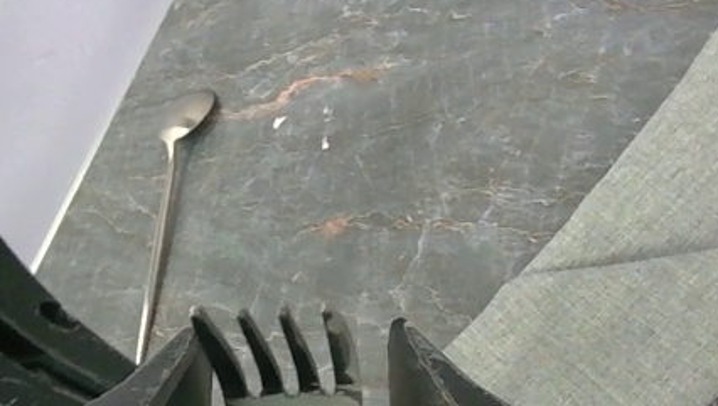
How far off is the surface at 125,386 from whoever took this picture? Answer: 4.1 inches.
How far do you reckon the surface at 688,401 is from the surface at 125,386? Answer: 9.5 inches.
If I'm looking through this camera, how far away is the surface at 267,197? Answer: 18.4 inches.
